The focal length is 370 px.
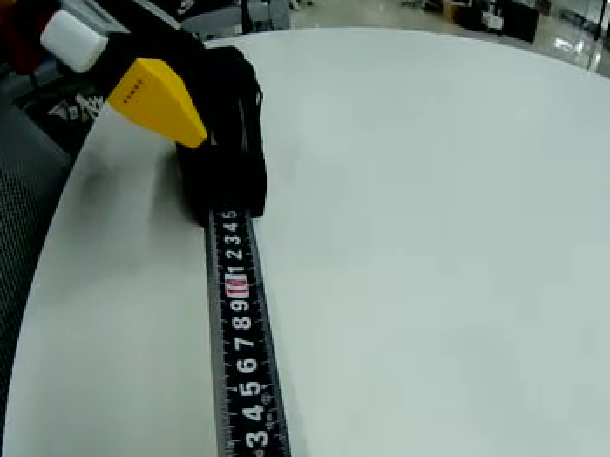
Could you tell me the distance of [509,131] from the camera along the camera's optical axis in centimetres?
29.5

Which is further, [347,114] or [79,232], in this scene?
[347,114]

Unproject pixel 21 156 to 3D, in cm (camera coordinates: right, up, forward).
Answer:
(-21.6, 7.1, 22.5)

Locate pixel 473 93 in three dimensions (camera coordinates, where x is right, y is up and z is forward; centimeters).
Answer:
(17.9, 15.3, 35.0)

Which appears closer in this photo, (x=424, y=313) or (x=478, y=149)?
(x=424, y=313)

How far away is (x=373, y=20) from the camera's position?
3305 millimetres

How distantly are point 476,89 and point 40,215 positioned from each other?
43.2 centimetres

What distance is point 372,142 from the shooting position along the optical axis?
26.3cm

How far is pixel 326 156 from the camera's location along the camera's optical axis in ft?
0.82

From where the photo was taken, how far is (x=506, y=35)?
3579mm

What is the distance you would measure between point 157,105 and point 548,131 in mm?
354

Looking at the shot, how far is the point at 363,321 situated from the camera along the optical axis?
0.16 metres

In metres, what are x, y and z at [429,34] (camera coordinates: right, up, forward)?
(0.204, 0.327, 0.521)

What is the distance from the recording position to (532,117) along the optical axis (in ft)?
1.07

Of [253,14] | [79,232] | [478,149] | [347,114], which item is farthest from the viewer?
[253,14]

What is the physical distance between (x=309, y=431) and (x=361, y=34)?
1.708ft

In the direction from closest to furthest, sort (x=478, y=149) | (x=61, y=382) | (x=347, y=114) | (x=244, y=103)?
(x=61, y=382) < (x=244, y=103) < (x=478, y=149) < (x=347, y=114)

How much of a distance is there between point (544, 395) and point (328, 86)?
0.30 m

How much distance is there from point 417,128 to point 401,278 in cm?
15.6

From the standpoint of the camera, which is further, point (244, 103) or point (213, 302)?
point (244, 103)

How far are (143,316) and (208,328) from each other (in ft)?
0.11

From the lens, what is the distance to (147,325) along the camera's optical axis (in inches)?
6.17

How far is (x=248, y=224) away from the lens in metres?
0.18
